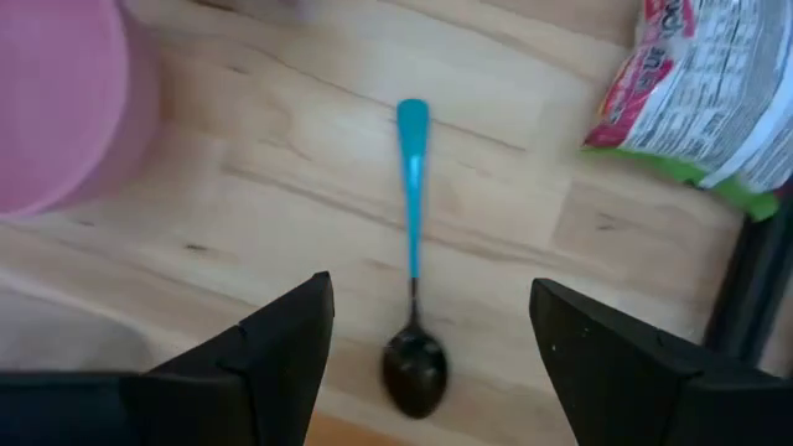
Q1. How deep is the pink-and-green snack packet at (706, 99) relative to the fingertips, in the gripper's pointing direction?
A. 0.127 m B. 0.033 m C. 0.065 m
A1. A

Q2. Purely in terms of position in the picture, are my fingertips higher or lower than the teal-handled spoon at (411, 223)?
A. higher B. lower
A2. B

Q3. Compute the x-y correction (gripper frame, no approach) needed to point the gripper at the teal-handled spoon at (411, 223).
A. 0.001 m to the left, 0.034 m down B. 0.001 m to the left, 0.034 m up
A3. A

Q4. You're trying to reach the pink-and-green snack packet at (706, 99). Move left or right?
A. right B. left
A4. A

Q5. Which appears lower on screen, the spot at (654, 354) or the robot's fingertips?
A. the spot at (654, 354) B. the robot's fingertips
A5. A

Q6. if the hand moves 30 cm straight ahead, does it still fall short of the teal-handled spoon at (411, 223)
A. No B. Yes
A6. A

